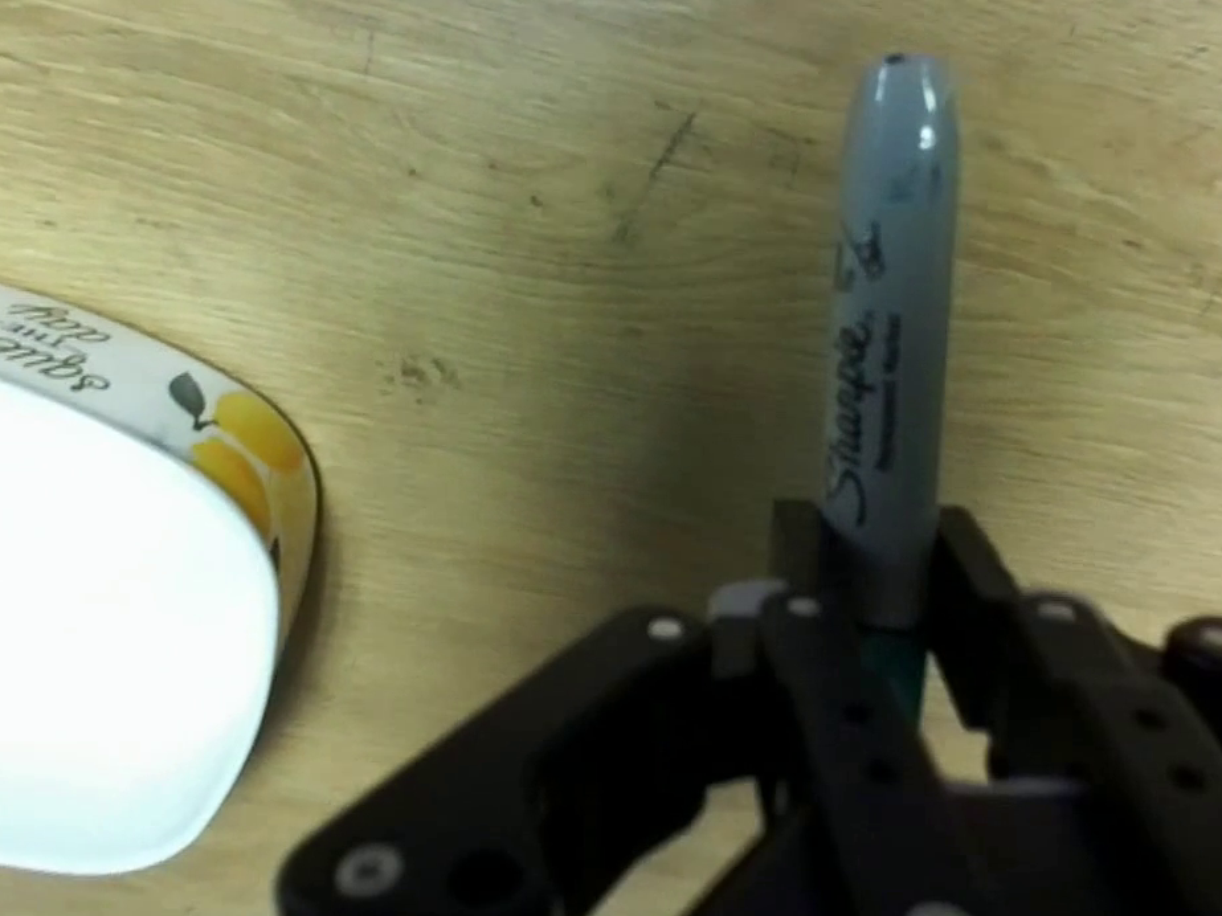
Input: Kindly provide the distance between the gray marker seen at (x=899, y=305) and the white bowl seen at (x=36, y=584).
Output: roughly 32.7 centimeters
